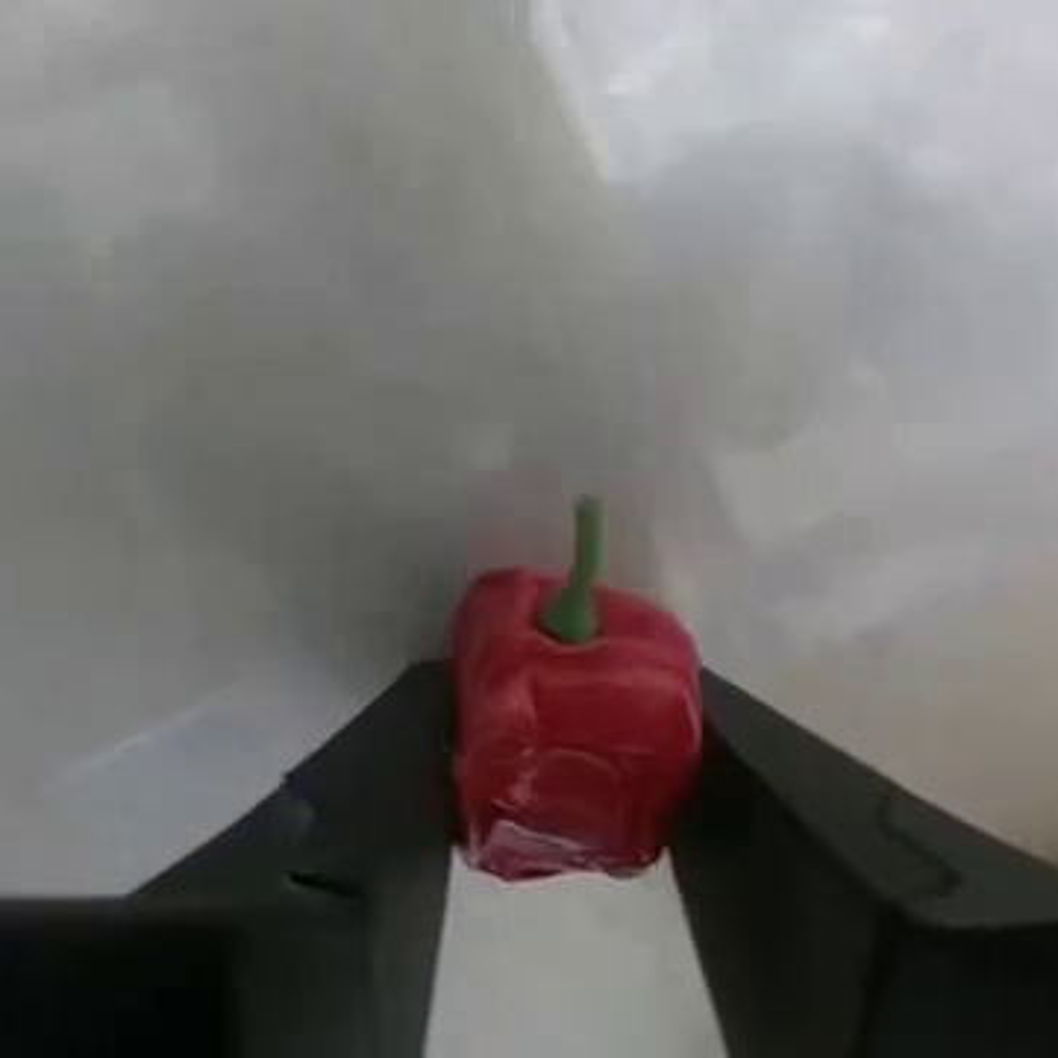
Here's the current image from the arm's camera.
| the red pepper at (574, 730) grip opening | 0.9 inches |
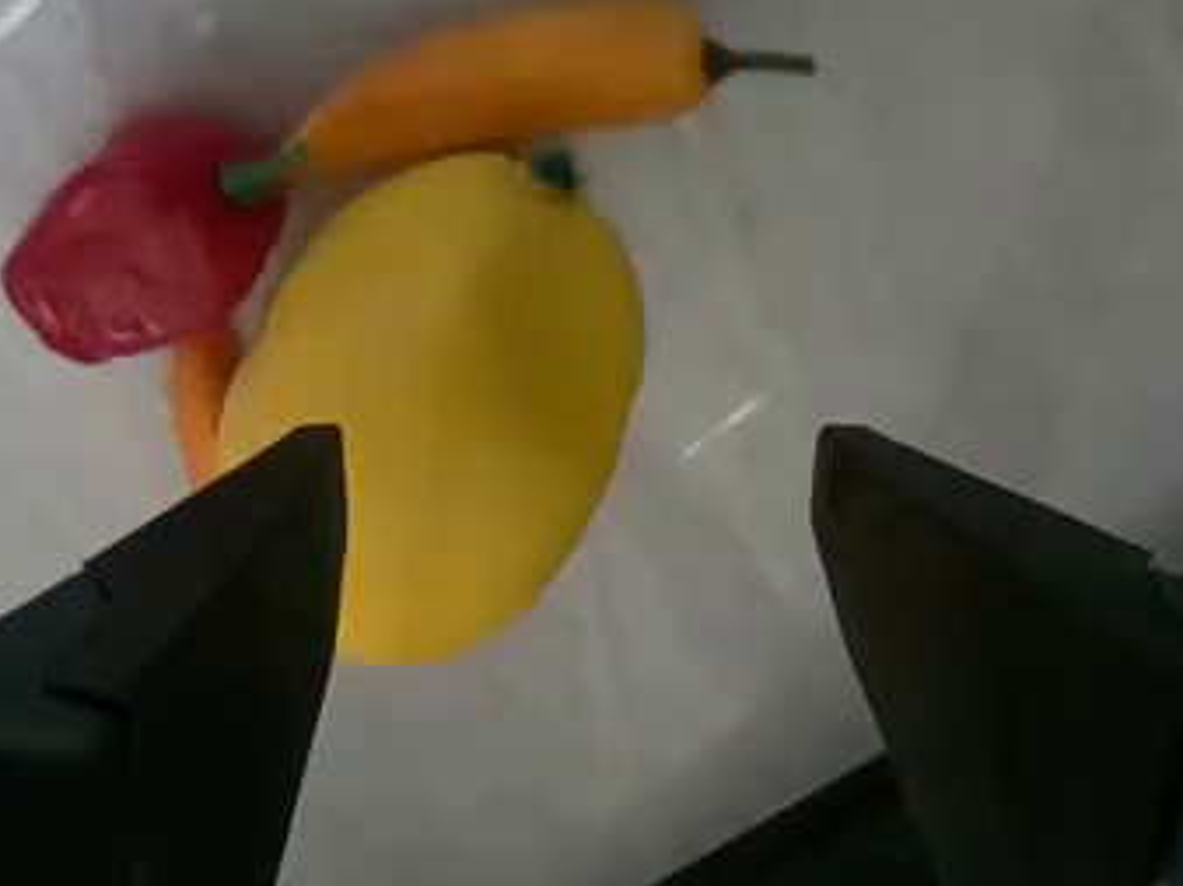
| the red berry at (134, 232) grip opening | 1.0 inches |
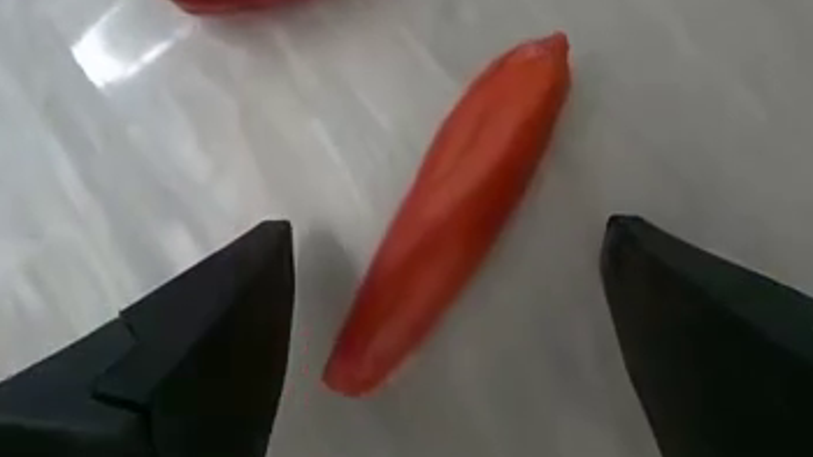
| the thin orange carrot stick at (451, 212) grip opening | 0.6 inches |
